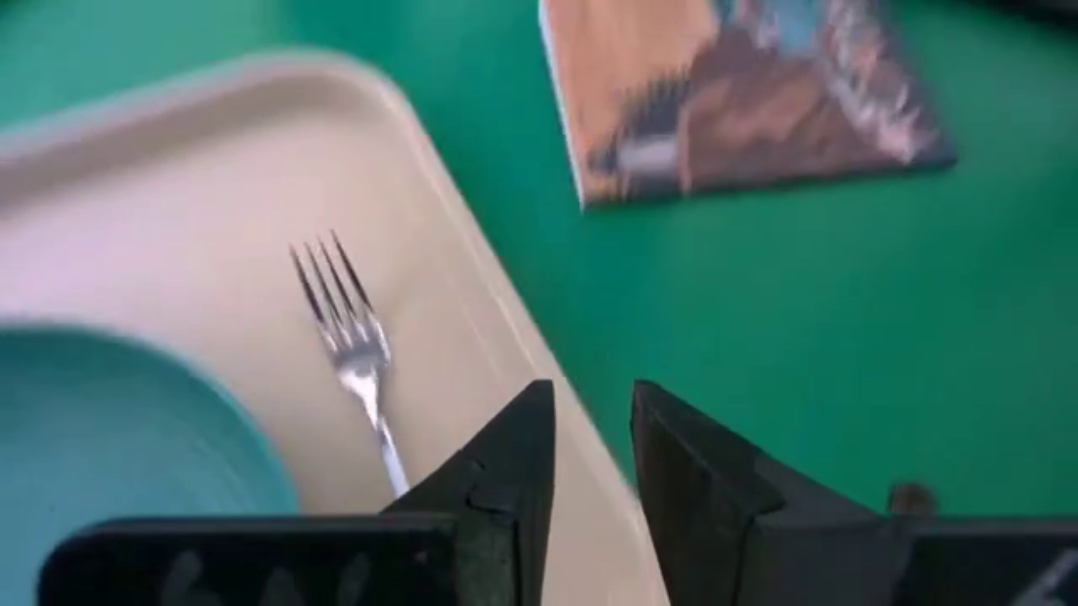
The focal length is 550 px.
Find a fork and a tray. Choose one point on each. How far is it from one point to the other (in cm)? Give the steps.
Fork: at (349, 327), depth ≈ 27.6 cm
Tray: at (170, 184), depth ≈ 30.4 cm
Difference in the image plane ≈ 13.7 cm
Depth difference = 30.4 - 27.6 = 2.8 cm
Total distance = sqrt(difference in the image plane^2 + depth difference^2) = sqrt(13.7^2 + 2.8^2) = 14.0 cm
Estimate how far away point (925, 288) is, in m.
0.33
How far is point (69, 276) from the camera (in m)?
0.27
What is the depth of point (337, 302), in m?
0.28
